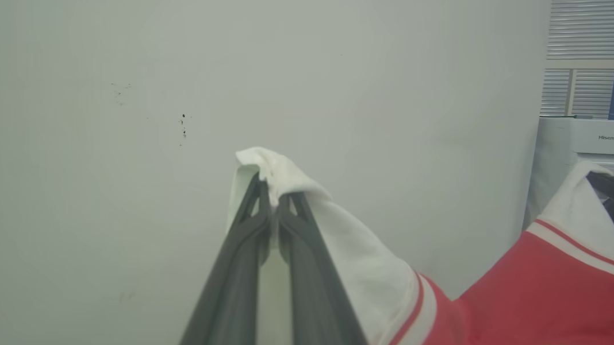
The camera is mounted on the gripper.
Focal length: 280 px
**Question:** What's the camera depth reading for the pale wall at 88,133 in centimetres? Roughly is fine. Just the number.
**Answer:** 36

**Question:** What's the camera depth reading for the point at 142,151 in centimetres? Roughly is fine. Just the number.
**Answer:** 40

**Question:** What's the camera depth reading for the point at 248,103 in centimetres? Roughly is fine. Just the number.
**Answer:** 46

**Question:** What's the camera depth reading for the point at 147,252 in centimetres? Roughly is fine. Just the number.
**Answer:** 42

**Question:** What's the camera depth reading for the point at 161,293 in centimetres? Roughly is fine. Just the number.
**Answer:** 44

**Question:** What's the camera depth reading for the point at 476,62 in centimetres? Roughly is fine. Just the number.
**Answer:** 70

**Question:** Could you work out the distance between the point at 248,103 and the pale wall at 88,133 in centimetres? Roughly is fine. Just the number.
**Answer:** 24

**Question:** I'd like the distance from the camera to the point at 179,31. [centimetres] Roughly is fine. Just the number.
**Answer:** 40

